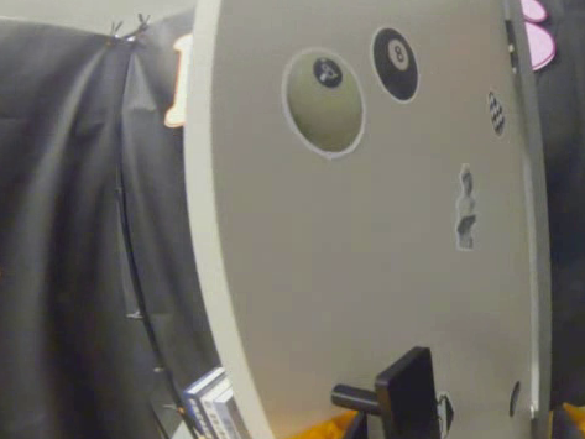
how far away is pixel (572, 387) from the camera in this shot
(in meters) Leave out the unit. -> 0.729
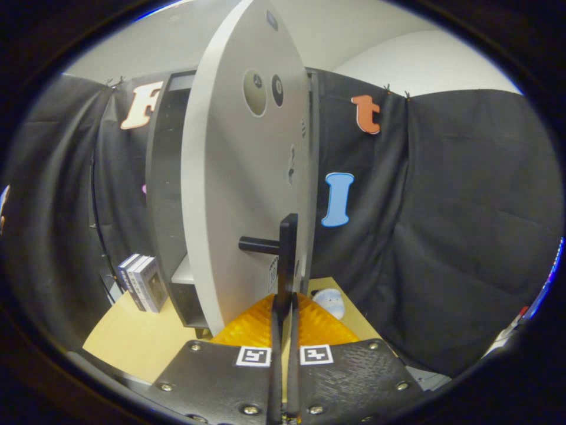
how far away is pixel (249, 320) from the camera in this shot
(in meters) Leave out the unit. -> 0.096
